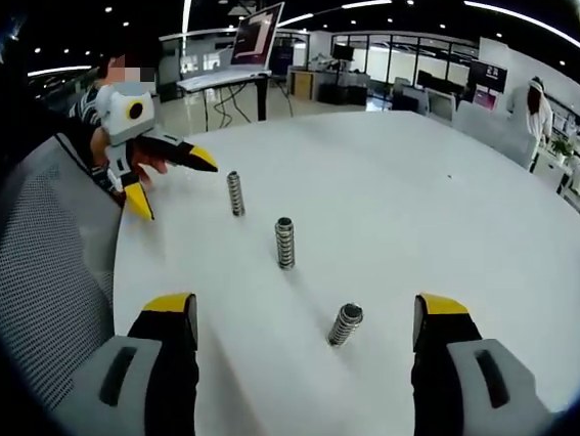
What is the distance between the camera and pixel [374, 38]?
It's roughly 390.0 centimeters from the lens.

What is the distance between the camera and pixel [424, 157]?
It's roughly 45.4 centimeters from the lens.

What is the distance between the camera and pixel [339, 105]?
It's roughly 413.3 centimeters from the lens.

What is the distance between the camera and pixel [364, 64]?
It's roughly 443.6 centimeters from the lens.

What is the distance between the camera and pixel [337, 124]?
It's roughly 61.6 centimeters from the lens.

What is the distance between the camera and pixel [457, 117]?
It's roughly 76.3 centimeters from the lens.

